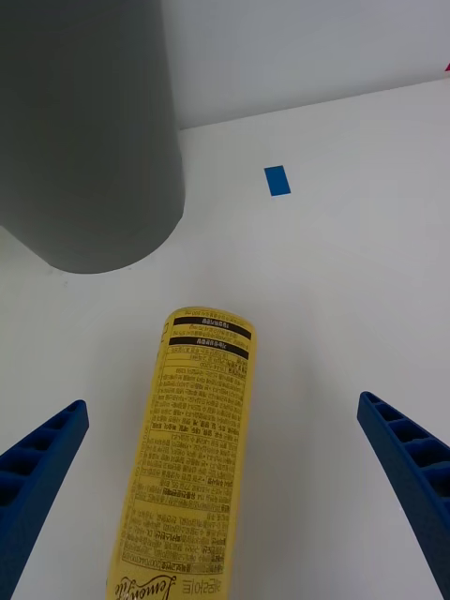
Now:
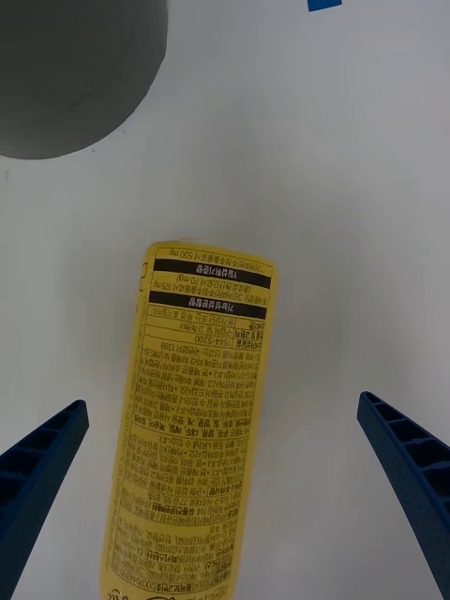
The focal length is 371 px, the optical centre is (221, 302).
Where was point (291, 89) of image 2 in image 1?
[263, 234]
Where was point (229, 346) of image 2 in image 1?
[223, 371]
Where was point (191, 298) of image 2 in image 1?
[198, 339]
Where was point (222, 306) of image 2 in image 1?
[219, 344]
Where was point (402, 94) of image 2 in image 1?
[333, 237]
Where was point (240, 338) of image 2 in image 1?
[230, 367]
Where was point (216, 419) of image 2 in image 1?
[213, 422]
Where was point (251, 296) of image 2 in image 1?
[238, 341]
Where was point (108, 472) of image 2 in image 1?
[114, 515]
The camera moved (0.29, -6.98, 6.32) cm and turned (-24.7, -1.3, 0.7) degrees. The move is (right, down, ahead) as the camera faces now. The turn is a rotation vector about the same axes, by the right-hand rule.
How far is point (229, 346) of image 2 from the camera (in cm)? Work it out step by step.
In image 1: (223, 371)
Lens distortion: small
With the camera's turn undone = (223, 371) rotated by (24.7, 1.3, -0.7) degrees = (231, 208)
Parallax in y = 208 - 346 = -138 px
Pixels from centre = 208 - 302 = -94 px
Depth = (focal length * move down - pixels from centre * move ahead) / parallax = (371 * (-6.98) - (-94) * 6.32) / (-138) = (-2589.58 - (-594.08)) / (-138) = -1995.5 / (-138) = 14.5 cm
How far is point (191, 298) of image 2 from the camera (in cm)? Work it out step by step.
In image 1: (198, 339)
Lens distortion: small
With the camera's turn undone = (198, 339) rotated by (24.7, 1.3, -0.7) degrees = (205, 175)
Parallax in y = 175 - 298 = -123 px
Pixels from centre = 175 - 302 = -127 px
Depth = (focal length * move down - pixels from centre * move ahead) / parallax = (371 * (-6.98) - (-127) * 6.32) / (-123) = (-2589.58 - (-802.64)) / (-123) = -1786.94 / (-123) = 14.5 cm
